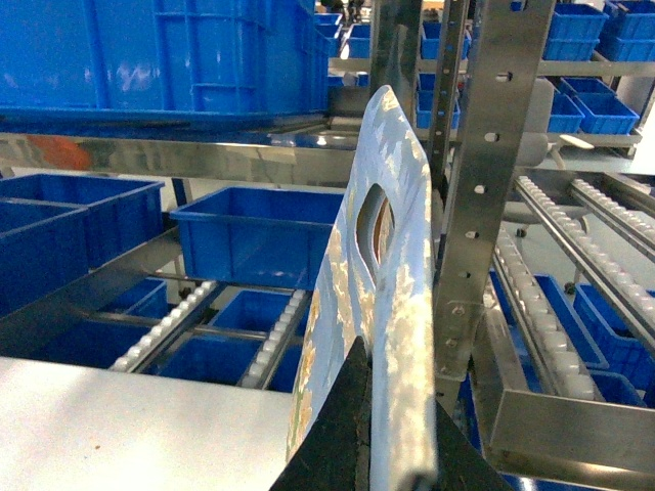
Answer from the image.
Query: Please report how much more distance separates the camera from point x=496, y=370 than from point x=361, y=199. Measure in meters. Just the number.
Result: 0.281
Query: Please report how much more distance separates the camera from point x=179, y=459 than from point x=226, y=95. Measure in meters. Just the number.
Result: 0.107
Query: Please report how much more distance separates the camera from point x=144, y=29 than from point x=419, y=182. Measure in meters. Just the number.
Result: 0.263
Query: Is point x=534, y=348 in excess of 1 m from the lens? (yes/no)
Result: No.
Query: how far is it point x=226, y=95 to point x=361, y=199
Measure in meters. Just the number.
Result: 0.284
